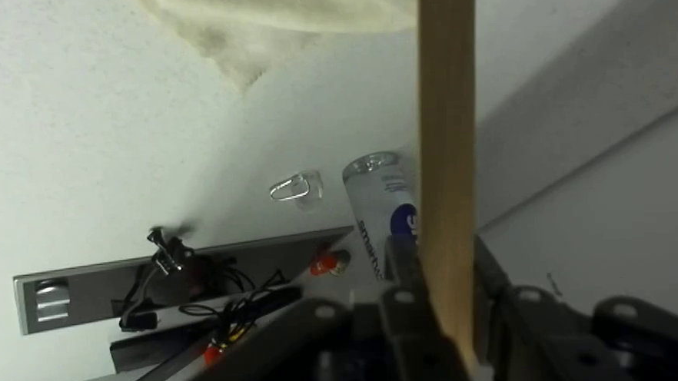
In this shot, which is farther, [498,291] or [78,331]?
[78,331]

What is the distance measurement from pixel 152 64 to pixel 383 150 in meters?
0.368

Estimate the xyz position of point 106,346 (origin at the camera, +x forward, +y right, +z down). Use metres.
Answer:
(1.174, -0.491, 0.330)

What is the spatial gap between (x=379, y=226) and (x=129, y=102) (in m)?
0.358

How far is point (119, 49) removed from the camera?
0.386m

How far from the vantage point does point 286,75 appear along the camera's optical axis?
48.5 centimetres

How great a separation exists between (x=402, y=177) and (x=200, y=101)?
1.102 ft

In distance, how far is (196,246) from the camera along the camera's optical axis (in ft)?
2.754

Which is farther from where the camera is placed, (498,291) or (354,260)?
(354,260)

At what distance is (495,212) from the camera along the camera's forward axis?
739 millimetres

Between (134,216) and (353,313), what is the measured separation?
0.588 metres

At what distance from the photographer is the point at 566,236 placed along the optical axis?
66.2 cm

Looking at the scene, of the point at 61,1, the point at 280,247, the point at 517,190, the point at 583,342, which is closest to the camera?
the point at 583,342

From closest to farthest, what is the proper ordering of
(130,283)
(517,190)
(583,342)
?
(583,342) < (517,190) < (130,283)

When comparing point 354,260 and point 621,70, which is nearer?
point 621,70

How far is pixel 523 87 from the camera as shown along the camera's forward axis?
63.5cm

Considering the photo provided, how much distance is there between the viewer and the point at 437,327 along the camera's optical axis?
0.372 feet

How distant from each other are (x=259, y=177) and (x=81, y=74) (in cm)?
29.6

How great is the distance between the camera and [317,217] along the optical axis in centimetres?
88.8

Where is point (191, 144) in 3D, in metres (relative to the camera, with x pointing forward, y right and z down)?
(0.544, -0.144, -0.044)

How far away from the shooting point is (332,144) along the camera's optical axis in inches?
25.59

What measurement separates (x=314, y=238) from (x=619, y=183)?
514 millimetres

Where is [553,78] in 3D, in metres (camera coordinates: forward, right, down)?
(0.618, 0.231, -0.121)
